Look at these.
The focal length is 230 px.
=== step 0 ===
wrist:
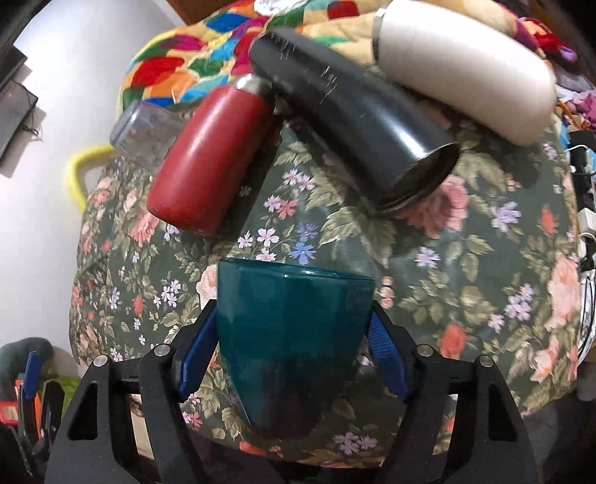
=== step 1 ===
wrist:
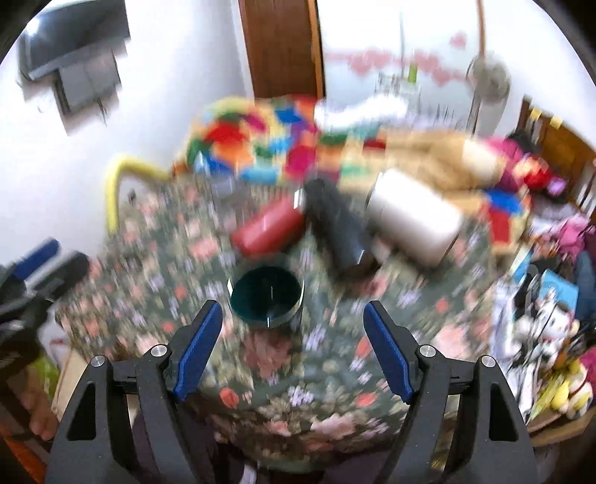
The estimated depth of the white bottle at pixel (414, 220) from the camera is 10.6 inches.
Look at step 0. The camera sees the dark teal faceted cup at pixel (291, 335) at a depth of 2.9 inches.
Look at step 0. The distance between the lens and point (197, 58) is 17.8 inches.
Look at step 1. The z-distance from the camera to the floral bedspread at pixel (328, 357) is 9.4 inches.
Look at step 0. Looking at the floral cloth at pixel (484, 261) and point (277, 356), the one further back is the floral cloth at pixel (484, 261).
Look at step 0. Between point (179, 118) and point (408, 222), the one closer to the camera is point (408, 222).
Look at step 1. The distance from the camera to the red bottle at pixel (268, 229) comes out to 12.2 inches.
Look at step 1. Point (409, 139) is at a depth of 24.0 inches.
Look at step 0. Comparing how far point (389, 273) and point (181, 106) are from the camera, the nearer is point (389, 273).
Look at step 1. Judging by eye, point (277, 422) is 8.2 inches from the camera.
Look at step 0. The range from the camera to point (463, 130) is 4.9 inches.
